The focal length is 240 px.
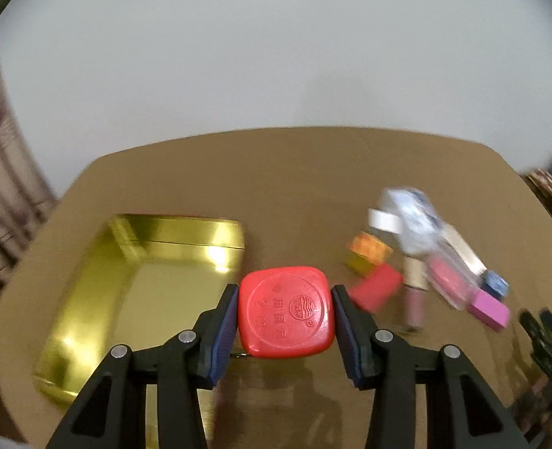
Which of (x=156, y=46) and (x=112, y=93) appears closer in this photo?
(x=156, y=46)

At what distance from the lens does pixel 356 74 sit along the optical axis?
41.0 cm

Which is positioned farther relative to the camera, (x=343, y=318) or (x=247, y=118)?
(x=247, y=118)

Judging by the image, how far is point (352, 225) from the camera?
0.30 m

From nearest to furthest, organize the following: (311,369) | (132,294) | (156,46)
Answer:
(311,369)
(132,294)
(156,46)

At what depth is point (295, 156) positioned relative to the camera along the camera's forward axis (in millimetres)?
418

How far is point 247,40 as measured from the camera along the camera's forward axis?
1.202ft

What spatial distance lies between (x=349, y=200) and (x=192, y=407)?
1.070ft

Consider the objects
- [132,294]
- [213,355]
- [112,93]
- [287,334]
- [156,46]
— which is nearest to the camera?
[213,355]

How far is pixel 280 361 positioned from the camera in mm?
189

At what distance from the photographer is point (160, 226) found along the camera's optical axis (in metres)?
0.26

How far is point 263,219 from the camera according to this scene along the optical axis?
1.042ft

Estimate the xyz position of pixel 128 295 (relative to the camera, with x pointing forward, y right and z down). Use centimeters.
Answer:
(23.1, -17.3, 8.1)

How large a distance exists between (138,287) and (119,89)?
478 mm

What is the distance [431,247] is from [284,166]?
0.26 meters

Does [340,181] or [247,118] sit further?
[247,118]

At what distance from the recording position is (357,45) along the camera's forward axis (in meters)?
0.36

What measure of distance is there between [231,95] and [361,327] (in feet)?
1.68

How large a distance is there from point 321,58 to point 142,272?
0.49 metres

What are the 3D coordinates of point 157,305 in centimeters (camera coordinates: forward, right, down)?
(22.3, -12.9, 8.6)

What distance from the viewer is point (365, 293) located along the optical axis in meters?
0.21

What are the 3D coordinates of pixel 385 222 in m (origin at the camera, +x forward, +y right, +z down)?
(0.255, 0.126, -0.002)

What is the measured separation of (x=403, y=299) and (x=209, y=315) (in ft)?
0.69
